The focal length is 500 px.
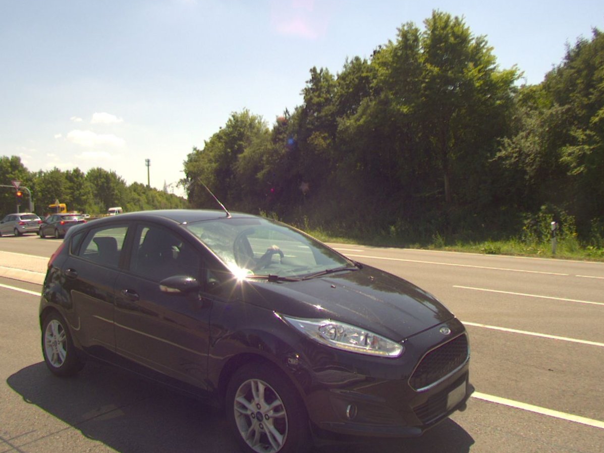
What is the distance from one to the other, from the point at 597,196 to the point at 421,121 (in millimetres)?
8112

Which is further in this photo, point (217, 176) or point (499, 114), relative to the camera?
point (217, 176)

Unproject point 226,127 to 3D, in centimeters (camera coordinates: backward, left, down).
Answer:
(-4795, 735, -933)

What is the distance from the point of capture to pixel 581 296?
30.5ft

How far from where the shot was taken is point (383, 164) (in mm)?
29810

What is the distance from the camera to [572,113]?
2299cm

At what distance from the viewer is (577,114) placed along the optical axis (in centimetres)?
2115

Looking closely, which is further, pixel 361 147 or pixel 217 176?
pixel 217 176

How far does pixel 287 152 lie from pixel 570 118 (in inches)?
736

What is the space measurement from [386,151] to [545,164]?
9176 mm

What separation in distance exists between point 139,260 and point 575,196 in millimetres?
22113

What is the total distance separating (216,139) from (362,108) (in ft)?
98.8

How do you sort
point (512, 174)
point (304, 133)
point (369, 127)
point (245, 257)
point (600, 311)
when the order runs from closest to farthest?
1. point (245, 257)
2. point (600, 311)
3. point (512, 174)
4. point (369, 127)
5. point (304, 133)

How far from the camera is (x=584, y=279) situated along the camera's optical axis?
1198 cm

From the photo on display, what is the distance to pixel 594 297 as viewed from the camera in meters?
9.12

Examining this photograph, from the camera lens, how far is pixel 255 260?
4.58 meters

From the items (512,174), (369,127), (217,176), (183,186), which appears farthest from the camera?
(183,186)

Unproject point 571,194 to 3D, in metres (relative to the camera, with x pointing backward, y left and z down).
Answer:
(-22.52, -11.45, -1.35)

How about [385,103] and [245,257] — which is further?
[385,103]

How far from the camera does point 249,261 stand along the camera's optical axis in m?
4.52

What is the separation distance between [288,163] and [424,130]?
40.8 feet

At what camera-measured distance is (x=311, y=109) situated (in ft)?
112

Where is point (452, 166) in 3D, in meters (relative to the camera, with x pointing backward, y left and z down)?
(-25.01, -7.22, -2.85)
